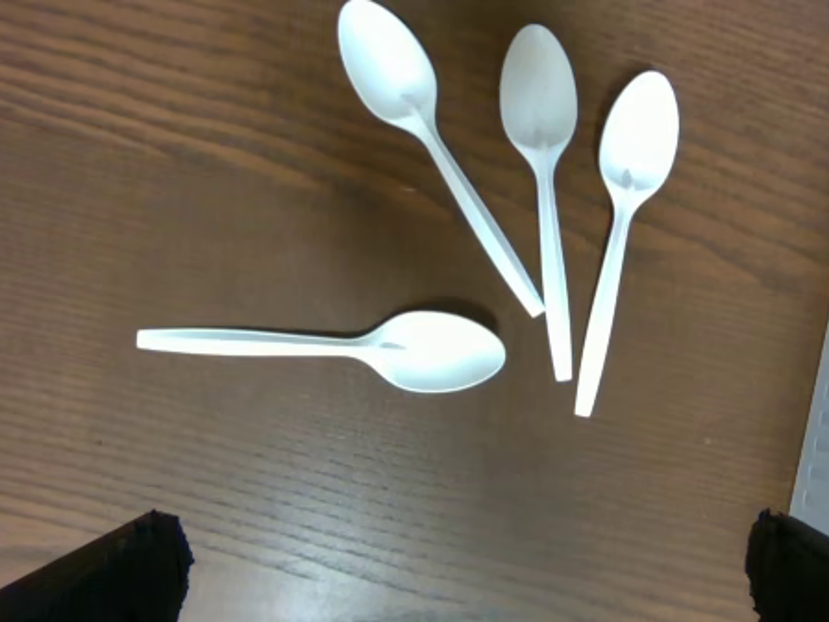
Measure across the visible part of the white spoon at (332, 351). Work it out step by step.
Physical size: about 15.2 cm
Edges: (176, 351), (504, 351)
Apparent size = 504 - 176 = 328 px
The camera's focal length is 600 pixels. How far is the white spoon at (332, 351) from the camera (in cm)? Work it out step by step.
Depth = focal length * physical size / apparent size = 600 * 15.2 / 328 = 27.8 cm
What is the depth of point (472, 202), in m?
0.291
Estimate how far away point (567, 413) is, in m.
0.295
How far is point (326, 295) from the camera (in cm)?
28.5
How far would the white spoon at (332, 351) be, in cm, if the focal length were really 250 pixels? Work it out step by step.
Depth = focal length * physical size / apparent size = 250 * 15.2 / 328 = 11.6 cm
